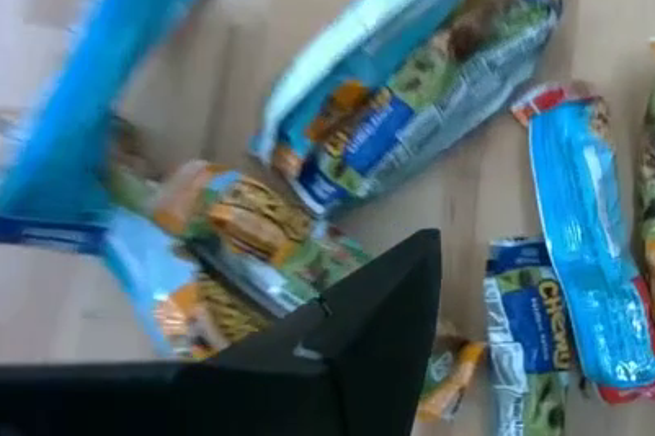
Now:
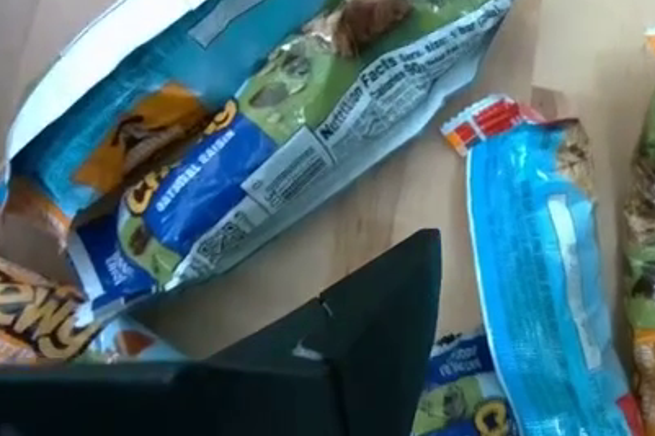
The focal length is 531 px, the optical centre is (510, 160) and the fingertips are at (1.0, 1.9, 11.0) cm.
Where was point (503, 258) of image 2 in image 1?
[555, 187]
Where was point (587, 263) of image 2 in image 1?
[610, 191]
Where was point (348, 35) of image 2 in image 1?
[454, 46]
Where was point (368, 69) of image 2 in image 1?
[465, 68]
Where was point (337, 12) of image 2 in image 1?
[448, 32]
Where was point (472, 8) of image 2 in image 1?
[532, 27]
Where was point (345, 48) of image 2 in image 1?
[453, 55]
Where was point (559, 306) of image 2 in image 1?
[591, 217]
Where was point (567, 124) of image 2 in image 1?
[595, 100]
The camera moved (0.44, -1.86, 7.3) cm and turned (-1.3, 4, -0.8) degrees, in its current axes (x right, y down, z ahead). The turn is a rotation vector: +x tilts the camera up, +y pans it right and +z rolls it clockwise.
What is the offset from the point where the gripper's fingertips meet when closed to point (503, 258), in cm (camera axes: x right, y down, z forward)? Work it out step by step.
Match in image 1: (555, 187)
Lens distortion: small
With the camera's turn undone = (555, 187) rotated by (1.3, -4, 0.8) degrees = (518, 175)
Shift in y = 175 - 258 = -83 px
Pixels from centre = 175 - 160 = 15 px
Depth = (focal length × move down - pixels from centre × move ahead) / shift = (531 × (-1.86) - 15 × 7.3) / (-83) = (-987.66 - 109.5) / (-83) = -1097.16 / (-83) = 13.2 cm
Right of the camera = (x - centre x) × depth / focal length = (503 - 510) × 13.2 / 531 = -0.2 cm
Down from the camera = (y - centre y) × depth / focal length = (258 - 160) × 13.2 / 531 = 2.4 cm
Offset = (right, down, depth) - fingertips = (-0.2, 2.4, 13.2) - (1.0, 1.9, 11.0) = (-1.2, 0.5, 2.2) cm
If I closed now, would that point be between the fingertips? no
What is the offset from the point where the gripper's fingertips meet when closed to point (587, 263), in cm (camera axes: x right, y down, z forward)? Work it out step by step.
Match in image 1: (610, 191)
Lens distortion: small
With the camera's turn undone = (610, 191) rotated by (1.3, -4, 0.8) degrees = (572, 180)
Shift in y = 180 - 263 = -83 px
Pixels from centre = 180 - 160 = 20 px
Depth = (focal length × move down - pixels from centre × move ahead) / shift = (531 × (-1.86) - 20 × 7.3) / (-83) = (-987.66 - 146) / (-83) = -1133.66 / (-83) = 13.7 cm
Right of the camera = (x - centre x) × depth / focal length = (587 - 510) × 13.7 / 531 = 2.0 cm
Down from the camera = (y - centre y) × depth / focal length = (263 - 160) × 13.7 / 531 = 2.7 cm
Offset = (right, down, depth) - fingertips = (2.0, 2.7, 13.7) - (1.0, 1.9, 11.0) = (1.0, 0.8, 2.7) cm
If I closed now, would that point be between the fingertips? no
